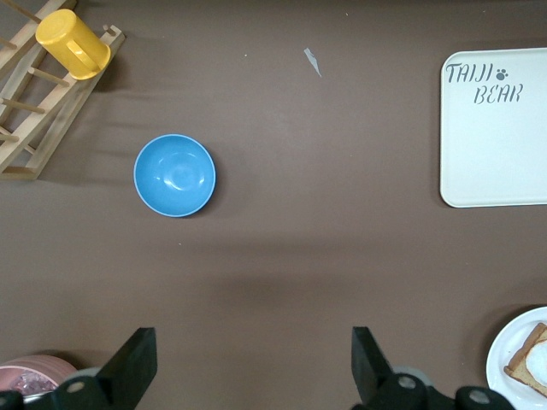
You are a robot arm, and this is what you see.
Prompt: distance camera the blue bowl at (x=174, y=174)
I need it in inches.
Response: 22.8 in

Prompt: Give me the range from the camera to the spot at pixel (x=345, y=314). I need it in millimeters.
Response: 611 mm

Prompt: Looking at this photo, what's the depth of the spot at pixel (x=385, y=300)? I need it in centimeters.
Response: 60.7 cm

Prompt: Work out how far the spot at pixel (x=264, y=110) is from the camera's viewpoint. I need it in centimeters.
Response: 57.9 cm

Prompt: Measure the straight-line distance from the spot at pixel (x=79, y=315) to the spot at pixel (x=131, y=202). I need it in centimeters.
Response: 24.0 cm

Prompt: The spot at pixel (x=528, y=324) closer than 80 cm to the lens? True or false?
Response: true

